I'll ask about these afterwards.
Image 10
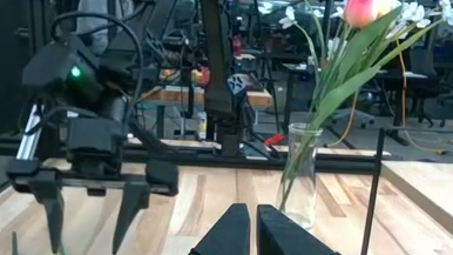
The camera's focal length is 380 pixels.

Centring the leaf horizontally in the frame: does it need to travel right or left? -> left
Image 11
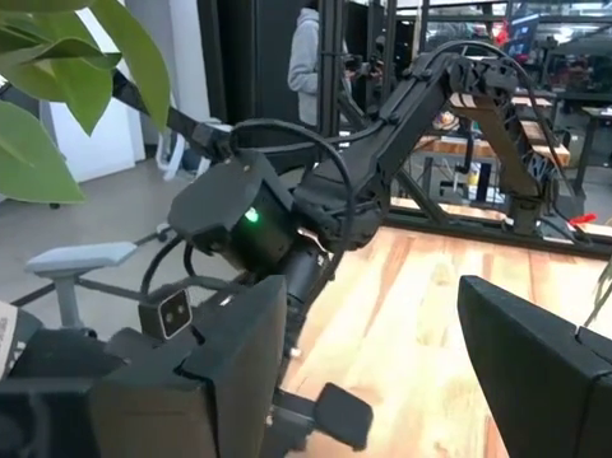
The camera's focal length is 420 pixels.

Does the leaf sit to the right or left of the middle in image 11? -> left
